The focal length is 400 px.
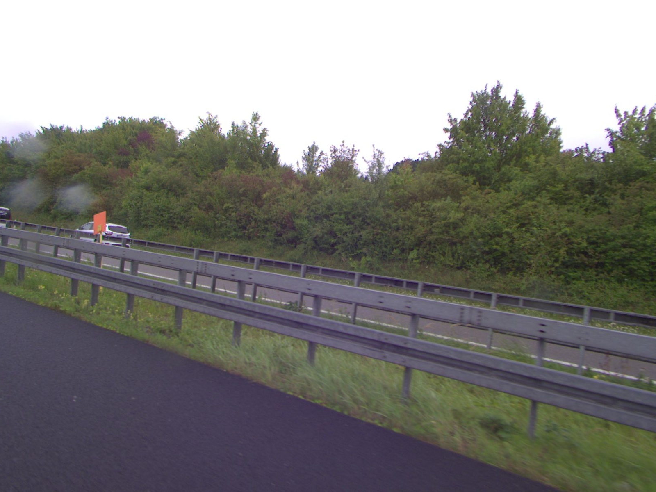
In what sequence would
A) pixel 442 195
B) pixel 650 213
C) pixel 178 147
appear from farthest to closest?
pixel 178 147 → pixel 442 195 → pixel 650 213

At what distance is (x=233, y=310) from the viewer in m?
5.60

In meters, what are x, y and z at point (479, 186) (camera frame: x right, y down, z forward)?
(8.21, -3.12, 22.28)

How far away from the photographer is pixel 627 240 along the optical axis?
56.3 ft

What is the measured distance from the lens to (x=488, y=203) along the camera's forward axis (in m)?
21.7

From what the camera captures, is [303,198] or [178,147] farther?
[178,147]

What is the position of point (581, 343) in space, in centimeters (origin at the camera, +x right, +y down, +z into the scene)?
(235, 87, 378)

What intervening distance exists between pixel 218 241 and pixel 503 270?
1872 centimetres

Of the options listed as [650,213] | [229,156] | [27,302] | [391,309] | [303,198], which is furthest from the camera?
[229,156]

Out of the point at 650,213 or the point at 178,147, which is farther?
the point at 178,147

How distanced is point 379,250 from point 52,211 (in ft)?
117

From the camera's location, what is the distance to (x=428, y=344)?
7.28 meters

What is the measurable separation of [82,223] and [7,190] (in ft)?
59.4

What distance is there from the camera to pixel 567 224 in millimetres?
18580

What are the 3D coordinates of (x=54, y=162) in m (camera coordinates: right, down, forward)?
(-28.35, -8.37, 41.60)

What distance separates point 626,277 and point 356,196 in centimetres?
1463

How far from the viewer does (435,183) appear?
24024mm

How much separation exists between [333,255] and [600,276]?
13.1 m

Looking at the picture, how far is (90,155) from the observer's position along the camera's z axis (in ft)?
143

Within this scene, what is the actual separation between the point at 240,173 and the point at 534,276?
23763 mm

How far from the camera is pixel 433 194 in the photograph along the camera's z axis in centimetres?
2404

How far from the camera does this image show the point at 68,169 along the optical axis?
41.3 meters
